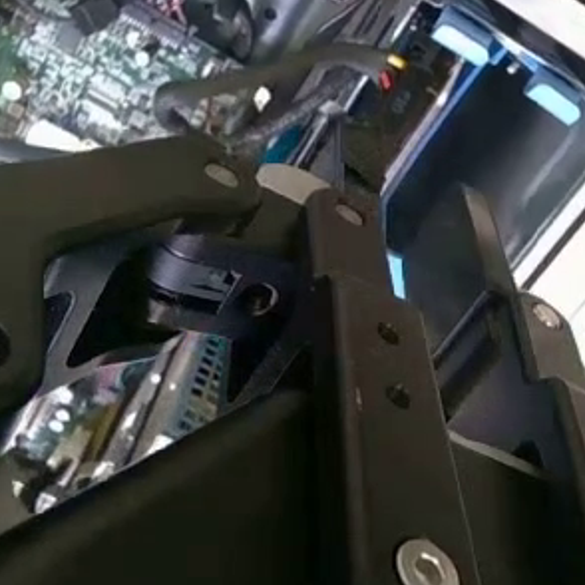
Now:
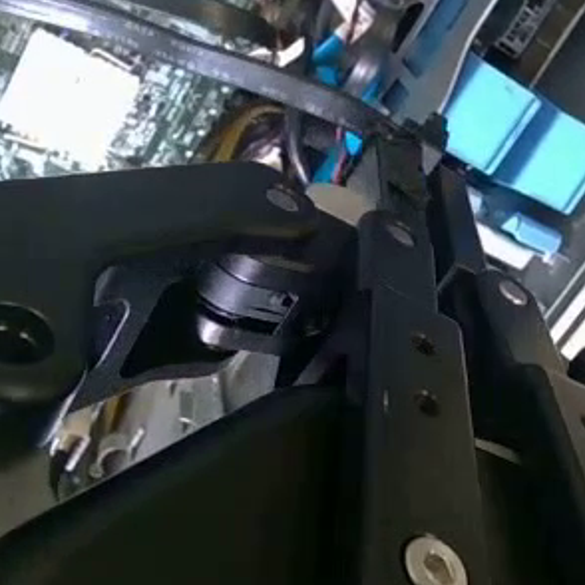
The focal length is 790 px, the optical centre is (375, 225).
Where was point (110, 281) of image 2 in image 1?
on the gripper
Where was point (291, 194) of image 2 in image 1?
on the gripper
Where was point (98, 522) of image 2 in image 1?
on the gripper
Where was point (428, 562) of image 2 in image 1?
on the gripper
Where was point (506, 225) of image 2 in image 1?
hidden
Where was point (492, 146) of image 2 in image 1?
hidden
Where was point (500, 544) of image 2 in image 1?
on the gripper
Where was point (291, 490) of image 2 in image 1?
on the gripper
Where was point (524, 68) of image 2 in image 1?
hidden
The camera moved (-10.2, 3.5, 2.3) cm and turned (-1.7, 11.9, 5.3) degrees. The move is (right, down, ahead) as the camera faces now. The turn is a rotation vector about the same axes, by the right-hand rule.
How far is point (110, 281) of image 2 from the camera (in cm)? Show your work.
Match in image 1: it moves with the camera, so can't triangulate
Depth ≈ 8.8 cm
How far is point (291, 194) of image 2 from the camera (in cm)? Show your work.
Match in image 1: it moves with the camera, so can't triangulate
Depth ≈ 11.4 cm
